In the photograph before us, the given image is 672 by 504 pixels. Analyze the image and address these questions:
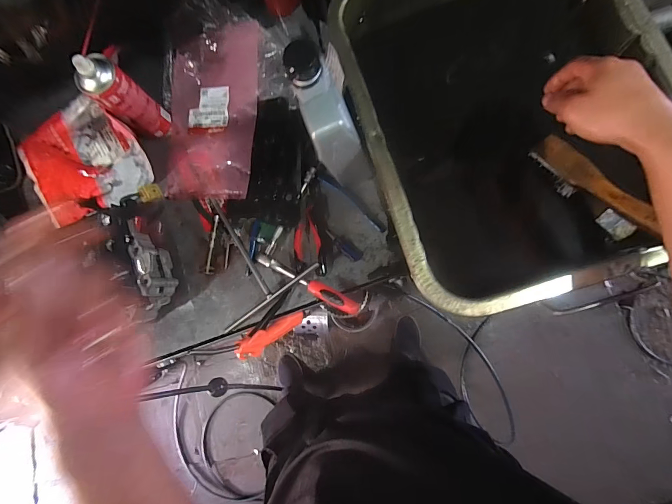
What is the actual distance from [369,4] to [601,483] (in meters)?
1.599

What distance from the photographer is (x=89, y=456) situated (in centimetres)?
23.2

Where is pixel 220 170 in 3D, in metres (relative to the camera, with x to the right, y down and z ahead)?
(-0.205, -0.145, 0.617)

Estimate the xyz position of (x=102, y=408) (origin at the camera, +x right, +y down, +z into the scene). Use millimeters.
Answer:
(-156, 105, 231)

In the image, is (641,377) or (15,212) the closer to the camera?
(15,212)

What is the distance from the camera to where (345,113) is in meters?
0.428

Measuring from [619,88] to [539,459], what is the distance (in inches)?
49.95

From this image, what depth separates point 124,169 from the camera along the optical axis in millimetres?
666

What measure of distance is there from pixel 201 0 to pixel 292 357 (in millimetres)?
1148

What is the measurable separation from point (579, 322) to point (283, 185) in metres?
1.233

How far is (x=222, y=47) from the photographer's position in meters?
0.651

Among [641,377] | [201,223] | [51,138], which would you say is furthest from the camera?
[641,377]

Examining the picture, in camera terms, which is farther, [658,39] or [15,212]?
[15,212]

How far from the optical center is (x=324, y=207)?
0.603 m

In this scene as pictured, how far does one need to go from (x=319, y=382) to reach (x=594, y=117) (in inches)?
48.90

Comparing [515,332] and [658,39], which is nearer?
[658,39]

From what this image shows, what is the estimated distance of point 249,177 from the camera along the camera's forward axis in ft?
1.999

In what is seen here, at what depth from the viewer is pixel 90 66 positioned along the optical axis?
502 millimetres

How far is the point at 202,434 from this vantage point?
1.414 metres

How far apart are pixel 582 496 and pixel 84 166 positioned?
1718mm

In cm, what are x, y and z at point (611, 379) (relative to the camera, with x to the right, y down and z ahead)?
(97.1, 45.0, 122.1)

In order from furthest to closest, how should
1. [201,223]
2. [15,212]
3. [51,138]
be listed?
[15,212], [51,138], [201,223]

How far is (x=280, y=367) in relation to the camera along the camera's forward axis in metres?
1.367
